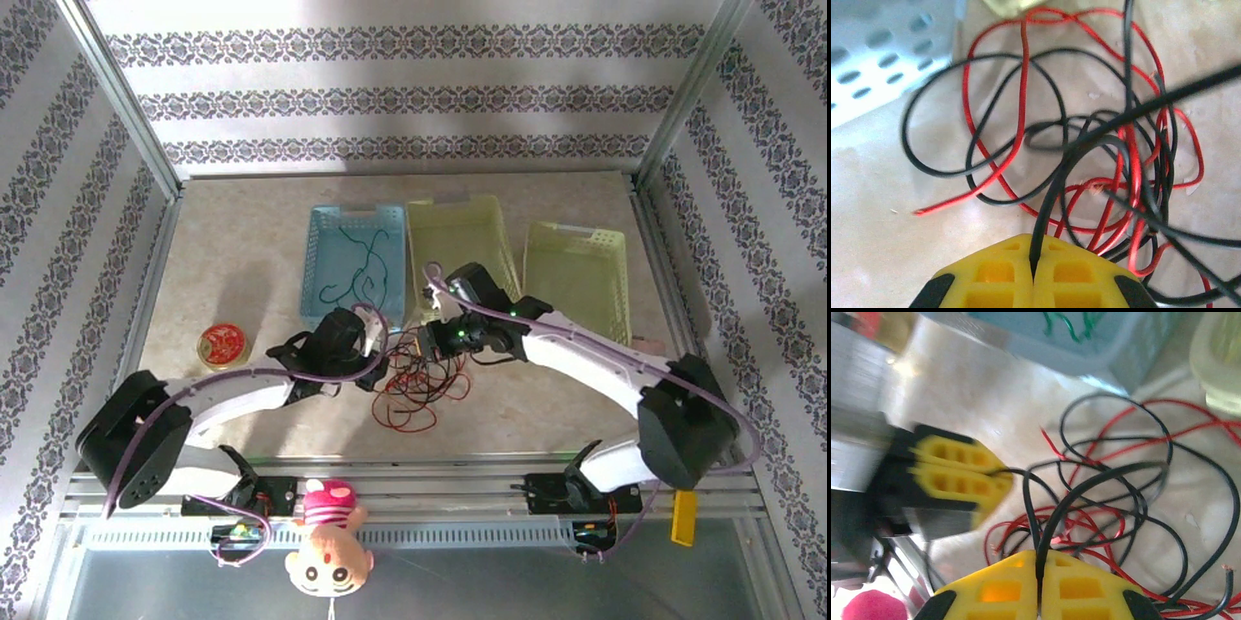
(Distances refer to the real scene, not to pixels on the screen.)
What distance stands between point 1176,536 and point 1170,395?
96 millimetres

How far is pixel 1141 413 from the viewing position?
18.4 cm

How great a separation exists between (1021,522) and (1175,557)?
0.123m

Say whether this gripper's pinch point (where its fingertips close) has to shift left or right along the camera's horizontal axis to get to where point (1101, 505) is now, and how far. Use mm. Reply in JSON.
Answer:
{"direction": "right", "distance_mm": 49}

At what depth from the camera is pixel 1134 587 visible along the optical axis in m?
0.066

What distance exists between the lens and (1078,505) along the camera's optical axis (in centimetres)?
20.2

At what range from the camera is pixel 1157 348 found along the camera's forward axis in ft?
0.544

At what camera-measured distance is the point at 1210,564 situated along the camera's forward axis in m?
0.157

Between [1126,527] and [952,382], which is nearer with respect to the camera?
[1126,527]

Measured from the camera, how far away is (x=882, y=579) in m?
0.345

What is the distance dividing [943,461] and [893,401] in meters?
0.268

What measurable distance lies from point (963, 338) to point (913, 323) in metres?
0.105

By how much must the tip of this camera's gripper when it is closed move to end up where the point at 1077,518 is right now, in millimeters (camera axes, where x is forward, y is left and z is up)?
(109, -32, -5)

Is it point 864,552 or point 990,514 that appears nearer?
point 864,552

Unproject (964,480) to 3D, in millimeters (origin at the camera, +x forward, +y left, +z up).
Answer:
(146, 41, -7)

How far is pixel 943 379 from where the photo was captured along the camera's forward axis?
0.298m

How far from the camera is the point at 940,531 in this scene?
0.152m

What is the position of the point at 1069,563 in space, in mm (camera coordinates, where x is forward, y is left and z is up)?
(80, -11, -30)

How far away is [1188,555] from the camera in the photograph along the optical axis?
165 mm

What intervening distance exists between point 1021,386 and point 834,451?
0.581 feet

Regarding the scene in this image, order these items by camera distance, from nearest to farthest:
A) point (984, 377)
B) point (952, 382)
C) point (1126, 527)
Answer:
point (1126, 527) → point (984, 377) → point (952, 382)

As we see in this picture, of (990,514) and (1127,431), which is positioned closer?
(990,514)

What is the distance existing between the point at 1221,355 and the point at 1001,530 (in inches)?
8.19

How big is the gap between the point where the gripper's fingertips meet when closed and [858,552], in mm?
79

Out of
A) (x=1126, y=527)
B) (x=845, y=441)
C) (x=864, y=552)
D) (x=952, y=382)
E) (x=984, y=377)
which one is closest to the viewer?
(x=845, y=441)

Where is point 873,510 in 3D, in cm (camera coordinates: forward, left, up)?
(12.1, 7.9, -2.0)

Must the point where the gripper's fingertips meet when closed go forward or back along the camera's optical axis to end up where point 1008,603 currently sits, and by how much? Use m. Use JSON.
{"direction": "back", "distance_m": 0.034}
